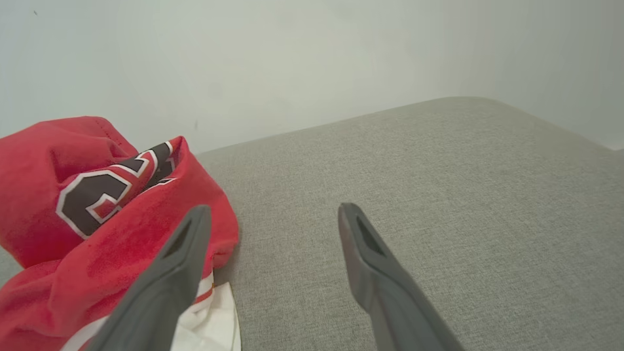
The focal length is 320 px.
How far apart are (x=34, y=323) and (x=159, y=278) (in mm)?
158

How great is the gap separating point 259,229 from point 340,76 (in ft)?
1.427

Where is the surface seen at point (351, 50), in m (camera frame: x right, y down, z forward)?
(0.071, -0.226, 0.611)

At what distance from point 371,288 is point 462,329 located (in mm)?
136

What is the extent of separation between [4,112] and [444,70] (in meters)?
0.849

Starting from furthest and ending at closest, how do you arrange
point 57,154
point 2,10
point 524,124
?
point 2,10 > point 524,124 > point 57,154

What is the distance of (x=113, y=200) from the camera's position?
19.4cm

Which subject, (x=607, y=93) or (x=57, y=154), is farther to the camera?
(x=607, y=93)

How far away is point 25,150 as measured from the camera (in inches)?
6.79

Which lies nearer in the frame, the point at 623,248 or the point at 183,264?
the point at 183,264

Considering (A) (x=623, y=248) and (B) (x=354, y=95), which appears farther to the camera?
(B) (x=354, y=95)

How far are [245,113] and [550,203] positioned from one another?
514 millimetres

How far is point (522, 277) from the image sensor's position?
0.204 metres

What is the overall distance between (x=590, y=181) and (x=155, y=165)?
345mm

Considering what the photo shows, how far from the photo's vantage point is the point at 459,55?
0.639 metres

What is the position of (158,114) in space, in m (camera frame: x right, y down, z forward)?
(-0.298, -0.120, 0.612)

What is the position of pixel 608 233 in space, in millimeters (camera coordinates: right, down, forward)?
(203, 40, 225)

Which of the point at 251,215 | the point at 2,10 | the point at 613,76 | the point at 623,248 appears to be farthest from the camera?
the point at 613,76

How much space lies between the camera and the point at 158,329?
6.6cm

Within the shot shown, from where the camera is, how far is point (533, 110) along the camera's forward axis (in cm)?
70.6

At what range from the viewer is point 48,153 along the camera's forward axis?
174 mm

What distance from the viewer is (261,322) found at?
19.7cm

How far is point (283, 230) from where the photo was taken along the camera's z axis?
26.7 centimetres
